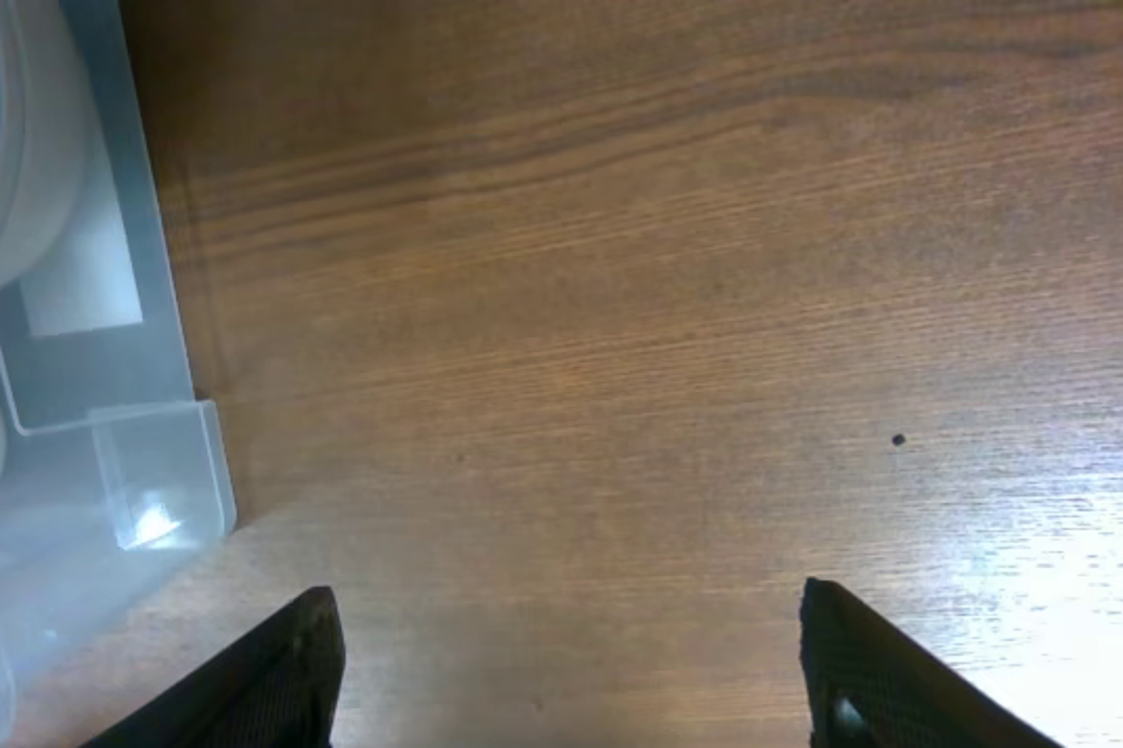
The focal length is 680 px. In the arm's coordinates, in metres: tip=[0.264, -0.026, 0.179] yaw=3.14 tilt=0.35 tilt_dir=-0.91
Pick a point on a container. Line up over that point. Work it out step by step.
Container: pixel (61, 482)
Where the gripper would land: (661, 392)
Offset right in the image ≈ -0.305 m
Offset up in the image ≈ -0.059 m
Image right, in the arm's axes = (cos(yaw), sin(yaw)) = (cos(3.14), sin(3.14)) = (-1.000, 0.002)
Image up, in the arm's axes = (-sin(yaw), cos(yaw)) = (-0.002, -1.000)
Move = offset right × image right + offset up × image up = -0.305 × (-1.000, 0.002) + (-0.059) × (-0.002, -1.000) = (0.305, 0.058) m
Goal = tip + move = (0.264, -0.026) + (0.305, 0.058) = (0.569, 0.032) m
Distance to move = √(0.305² + 0.058²) = 0.310 m
Lined up before the move (within 0.02 m)? 0.310 ≥ 0.02, so no
